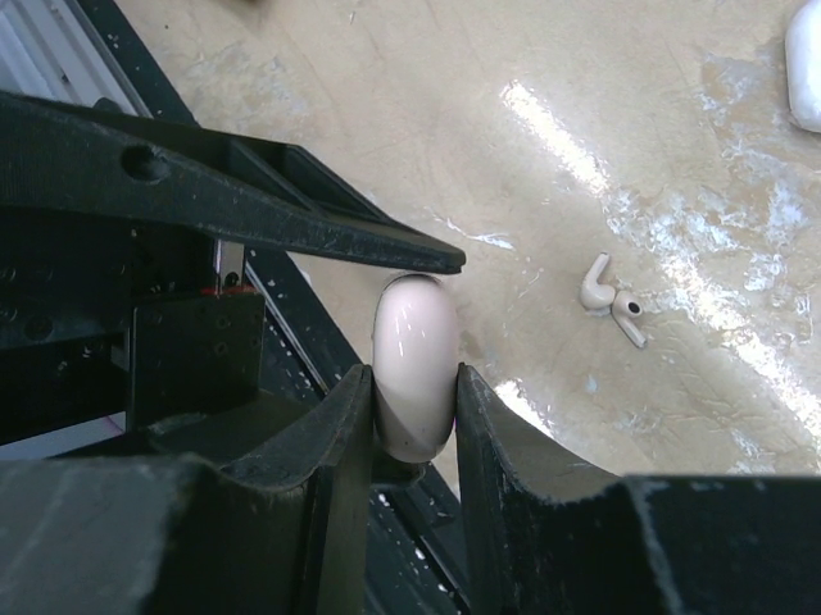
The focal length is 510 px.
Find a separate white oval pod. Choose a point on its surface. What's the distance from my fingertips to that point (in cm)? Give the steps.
Where the fingertips would meet: at (415, 376), depth ~ 14.9 cm
Separate white oval pod: at (414, 326), depth ~ 12.7 cm
Ahead = object depth - fingertip depth = 12.7 - 14.9 = -2.2 cm
Right of the fingertips ~ 0.0 cm
Down from the fingertips ~ -1.5 cm
Distance = sqrt(ahead**2 + right**2 + down**2) = sqrt((-2.2)**2 + 0.0**2 + (-1.5)**2) = 2.7 cm
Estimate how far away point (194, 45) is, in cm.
40.8
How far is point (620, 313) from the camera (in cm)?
27.2
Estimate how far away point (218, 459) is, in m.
0.14
